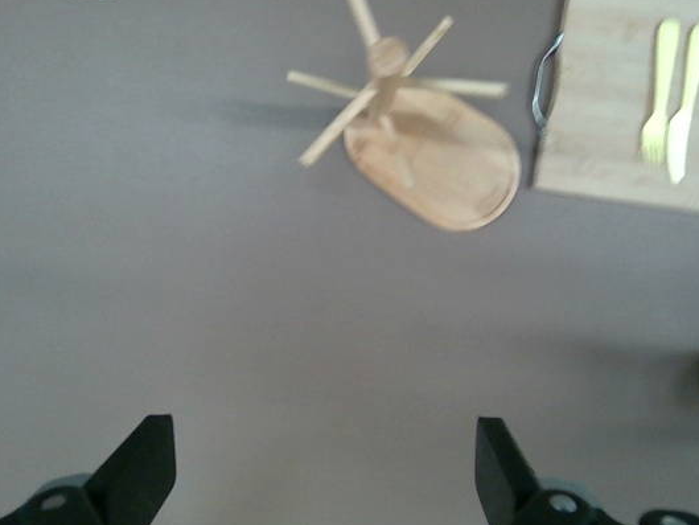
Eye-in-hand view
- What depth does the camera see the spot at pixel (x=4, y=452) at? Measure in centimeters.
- 68.2 cm
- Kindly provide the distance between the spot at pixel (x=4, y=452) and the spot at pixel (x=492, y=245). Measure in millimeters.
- 688 mm
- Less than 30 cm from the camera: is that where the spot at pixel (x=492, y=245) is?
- no
